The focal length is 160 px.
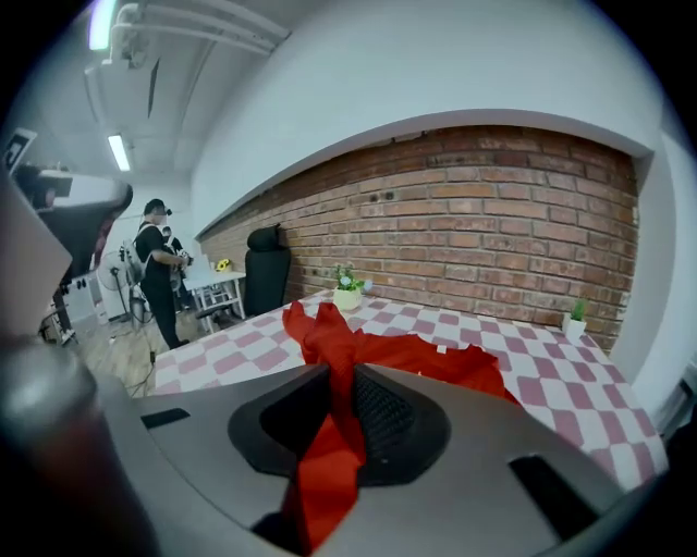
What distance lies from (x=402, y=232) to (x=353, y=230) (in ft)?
0.761

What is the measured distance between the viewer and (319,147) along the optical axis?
22.75 inches

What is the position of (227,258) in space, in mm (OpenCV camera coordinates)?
(-1560, -348, 1916)

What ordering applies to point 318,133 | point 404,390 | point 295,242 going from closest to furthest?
point 404,390, point 318,133, point 295,242

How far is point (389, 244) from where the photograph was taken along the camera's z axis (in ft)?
2.172

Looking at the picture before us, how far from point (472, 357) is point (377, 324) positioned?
285mm

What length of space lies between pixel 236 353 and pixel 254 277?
829mm

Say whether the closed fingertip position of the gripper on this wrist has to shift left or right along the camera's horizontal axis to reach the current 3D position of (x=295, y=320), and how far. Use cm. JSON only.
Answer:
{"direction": "left", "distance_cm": 15.2}

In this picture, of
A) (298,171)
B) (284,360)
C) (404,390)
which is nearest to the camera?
(404,390)

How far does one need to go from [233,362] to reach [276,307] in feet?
2.092

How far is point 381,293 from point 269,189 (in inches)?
42.45

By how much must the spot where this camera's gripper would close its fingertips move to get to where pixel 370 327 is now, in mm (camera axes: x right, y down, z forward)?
(90, 83, 390)

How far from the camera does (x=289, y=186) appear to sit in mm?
927

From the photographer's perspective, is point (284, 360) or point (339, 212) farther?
point (339, 212)

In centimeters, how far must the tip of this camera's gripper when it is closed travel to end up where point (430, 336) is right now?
41.7

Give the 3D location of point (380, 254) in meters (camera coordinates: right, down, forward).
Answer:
(0.158, -0.131, 0.694)

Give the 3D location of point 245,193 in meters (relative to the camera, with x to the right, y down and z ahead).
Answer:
(-0.725, -0.674, 1.015)

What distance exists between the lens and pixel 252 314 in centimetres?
108.3

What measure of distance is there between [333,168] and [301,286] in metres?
0.728

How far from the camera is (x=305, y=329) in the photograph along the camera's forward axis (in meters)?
0.475

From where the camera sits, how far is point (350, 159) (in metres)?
0.655

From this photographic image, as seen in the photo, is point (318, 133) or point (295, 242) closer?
point (318, 133)

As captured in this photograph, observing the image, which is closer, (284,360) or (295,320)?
(284,360)

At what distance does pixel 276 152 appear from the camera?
74.0 centimetres

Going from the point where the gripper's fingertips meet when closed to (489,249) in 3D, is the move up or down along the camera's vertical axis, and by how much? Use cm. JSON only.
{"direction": "up", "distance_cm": 17.1}

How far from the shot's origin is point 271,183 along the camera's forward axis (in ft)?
2.944

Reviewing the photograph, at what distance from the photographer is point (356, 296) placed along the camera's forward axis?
637 millimetres
